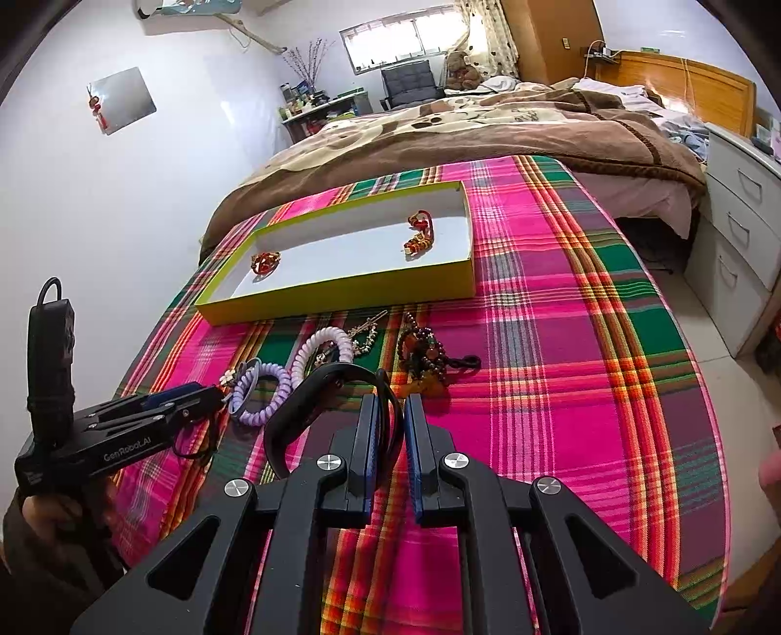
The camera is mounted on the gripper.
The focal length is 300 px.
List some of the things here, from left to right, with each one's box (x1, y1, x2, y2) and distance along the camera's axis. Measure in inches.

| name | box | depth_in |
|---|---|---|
| yellow-green box | [196, 181, 475, 325] | 11.8 |
| brown blanket | [201, 87, 705, 261] | 21.9 |
| purple coil hair tie | [228, 358, 292, 427] | 8.4 |
| white coil hair tie | [291, 327, 354, 389] | 7.6 |
| black chair | [381, 60, 445, 111] | 79.8 |
| dark beaded bracelet | [397, 313, 481, 384] | 6.6 |
| red beaded bracelet | [404, 210, 434, 256] | 11.2 |

